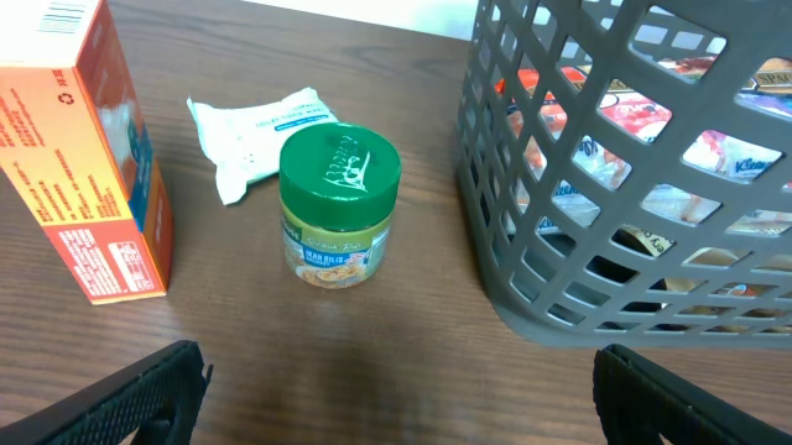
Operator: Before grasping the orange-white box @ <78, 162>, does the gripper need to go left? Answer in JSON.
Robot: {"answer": true}
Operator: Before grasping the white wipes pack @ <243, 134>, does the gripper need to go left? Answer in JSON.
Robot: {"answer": true}
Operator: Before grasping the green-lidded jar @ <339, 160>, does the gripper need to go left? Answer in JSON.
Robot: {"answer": true}
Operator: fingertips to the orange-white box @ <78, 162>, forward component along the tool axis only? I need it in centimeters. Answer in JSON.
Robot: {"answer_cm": 8.3}
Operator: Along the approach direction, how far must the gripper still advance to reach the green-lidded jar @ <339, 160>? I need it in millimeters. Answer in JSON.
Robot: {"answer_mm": 138}
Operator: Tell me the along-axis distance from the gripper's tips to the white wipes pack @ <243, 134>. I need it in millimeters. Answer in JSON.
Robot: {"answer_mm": 216}
